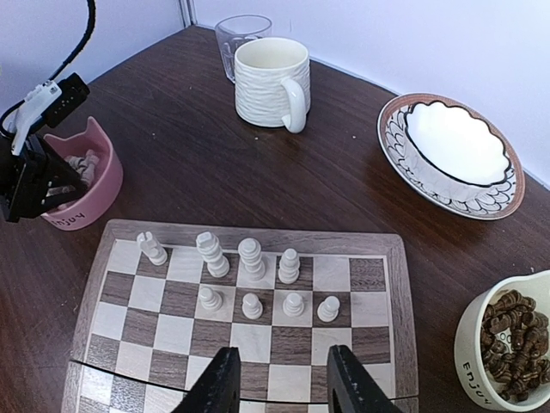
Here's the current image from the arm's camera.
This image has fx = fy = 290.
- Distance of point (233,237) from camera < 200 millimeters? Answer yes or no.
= No.
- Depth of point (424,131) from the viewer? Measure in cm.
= 32.3
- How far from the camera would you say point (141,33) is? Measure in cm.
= 54.9
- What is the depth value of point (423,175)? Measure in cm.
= 28.4
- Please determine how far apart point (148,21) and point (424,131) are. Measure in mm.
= 635
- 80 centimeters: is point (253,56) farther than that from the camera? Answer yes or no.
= No.
